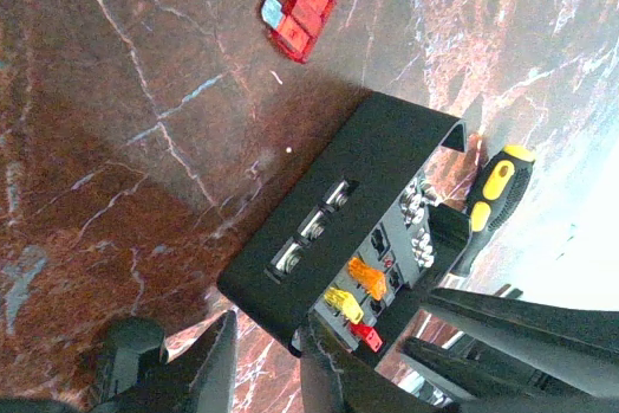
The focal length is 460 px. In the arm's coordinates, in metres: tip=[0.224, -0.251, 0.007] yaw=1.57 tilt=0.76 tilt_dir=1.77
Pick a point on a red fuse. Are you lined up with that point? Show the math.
Red fuse: at (364, 331)
Spot straight below the gripper: (228, 298)
Error right in the image ≈ 0.040 m
Error up in the image ≈ -0.023 m
Image right, in the arm's axes = (cos(yaw), sin(yaw)) = (cos(1.57), sin(1.57)) = (0.001, 1.000)
Image up, in the arm's axes = (-sin(yaw), cos(yaw)) = (-1.000, 0.001)
Move = error right · image right + error up · image up = 0.040 · (0.001, 1.000) + (-0.023) · (-1.000, 0.001) = (0.023, 0.040) m
Target = tip + move = (0.224, -0.251) + (0.023, 0.040) = (0.247, -0.211) m
Length of the move = √(0.023² + 0.040²) = 0.046 m
Lined up (within 0.02 m)? 0.046 ≥ 0.02, so no
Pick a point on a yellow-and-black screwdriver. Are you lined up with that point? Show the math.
Yellow-and-black screwdriver: at (500, 186)
Spot straight below the gripper: (228, 298)
Error right in the image ≈ 0.176 m
Error up in the image ≈ -0.026 m, ignoring height (the point only appears above the landing spot because of the viewpoint)
Image right, in the arm's axes = (cos(yaw), sin(yaw)) = (cos(1.57), sin(1.57)) = (0.001, 1.000)
Image up, in the arm's axes = (-sin(yaw), cos(yaw)) = (-1.000, 0.001)
Move = error right · image right + error up · image up = 0.176 · (0.001, 1.000) + (-0.026) · (-1.000, 0.001) = (0.026, 0.176) m
Target = tip + move = (0.224, -0.251) + (0.026, 0.176) = (0.250, -0.075) m
Length of the move = √(0.026² + 0.176²) = 0.178 m
Lined up (within 0.02 m)? 0.178 ≥ 0.02, so no
